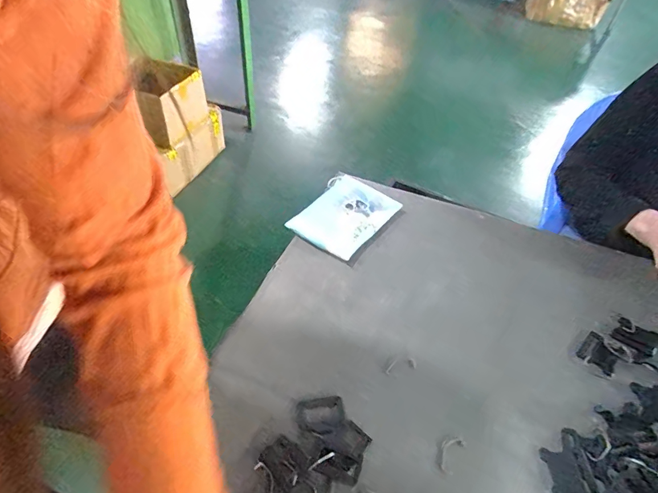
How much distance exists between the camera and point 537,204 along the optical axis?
209.0 centimetres

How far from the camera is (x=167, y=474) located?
22.9 centimetres

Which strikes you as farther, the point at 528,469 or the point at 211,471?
the point at 528,469

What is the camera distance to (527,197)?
6.929 ft

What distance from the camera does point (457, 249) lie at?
67.6 centimetres

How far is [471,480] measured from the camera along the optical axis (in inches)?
17.52

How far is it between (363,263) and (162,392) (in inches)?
16.85

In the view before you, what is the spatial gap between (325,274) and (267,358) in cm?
15.6

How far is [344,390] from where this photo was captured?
0.502 meters

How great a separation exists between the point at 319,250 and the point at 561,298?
0.361 metres

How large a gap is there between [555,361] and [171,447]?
496mm

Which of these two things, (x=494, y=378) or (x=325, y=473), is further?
(x=494, y=378)

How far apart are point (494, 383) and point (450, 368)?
0.178 ft

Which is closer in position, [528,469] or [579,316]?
[528,469]

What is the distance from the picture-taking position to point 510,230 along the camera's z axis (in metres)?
0.720

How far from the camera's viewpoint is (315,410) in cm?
47.9

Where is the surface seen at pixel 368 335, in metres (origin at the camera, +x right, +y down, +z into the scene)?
(0.051, 0.116, 0.555)

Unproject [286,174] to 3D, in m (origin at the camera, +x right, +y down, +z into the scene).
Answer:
(-0.209, -0.354, 2.060)

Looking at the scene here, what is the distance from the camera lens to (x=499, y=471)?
45.5cm

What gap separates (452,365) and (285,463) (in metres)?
0.235

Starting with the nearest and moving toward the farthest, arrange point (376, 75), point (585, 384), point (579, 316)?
point (585, 384) < point (579, 316) < point (376, 75)

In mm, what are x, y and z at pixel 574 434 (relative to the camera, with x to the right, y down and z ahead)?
(275, 211, 482)

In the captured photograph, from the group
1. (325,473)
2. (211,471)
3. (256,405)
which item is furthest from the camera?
(256,405)
